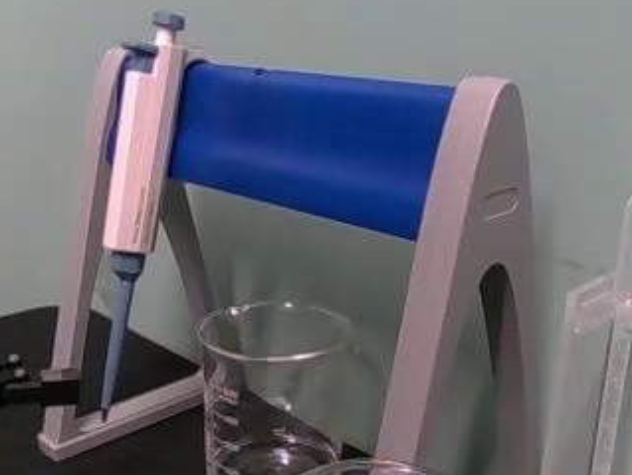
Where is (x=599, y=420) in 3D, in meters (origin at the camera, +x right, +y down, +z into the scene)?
(0.132, 0.085, 0.355)

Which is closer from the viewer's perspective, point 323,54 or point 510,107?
point 510,107

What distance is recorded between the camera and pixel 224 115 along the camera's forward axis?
434 mm

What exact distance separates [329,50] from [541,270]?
7.64 inches

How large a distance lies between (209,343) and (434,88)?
212mm

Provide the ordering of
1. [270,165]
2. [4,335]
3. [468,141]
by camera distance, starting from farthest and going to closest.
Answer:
[4,335]
[270,165]
[468,141]

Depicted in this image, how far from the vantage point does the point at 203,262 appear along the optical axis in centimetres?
58.7

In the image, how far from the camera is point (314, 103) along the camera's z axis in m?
0.39

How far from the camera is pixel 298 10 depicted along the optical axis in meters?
0.52

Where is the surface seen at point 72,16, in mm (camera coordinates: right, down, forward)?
(-218, -197, 719)

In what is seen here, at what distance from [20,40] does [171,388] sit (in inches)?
16.10

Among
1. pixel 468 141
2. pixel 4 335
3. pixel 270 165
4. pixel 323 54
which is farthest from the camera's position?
pixel 4 335

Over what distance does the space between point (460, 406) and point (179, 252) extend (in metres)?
0.23

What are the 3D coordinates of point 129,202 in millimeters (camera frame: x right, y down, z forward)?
(-107, -19, 452)

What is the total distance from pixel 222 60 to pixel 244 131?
174 mm

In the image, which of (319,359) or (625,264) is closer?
(625,264)

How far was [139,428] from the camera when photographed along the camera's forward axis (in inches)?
22.41

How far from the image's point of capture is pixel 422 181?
0.34 metres

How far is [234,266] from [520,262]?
0.31m

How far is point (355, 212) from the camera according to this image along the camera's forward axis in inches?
14.41

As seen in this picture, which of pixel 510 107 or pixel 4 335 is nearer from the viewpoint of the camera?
pixel 510 107

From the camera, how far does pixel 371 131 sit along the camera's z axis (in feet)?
1.19

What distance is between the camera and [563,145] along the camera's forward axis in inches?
15.68
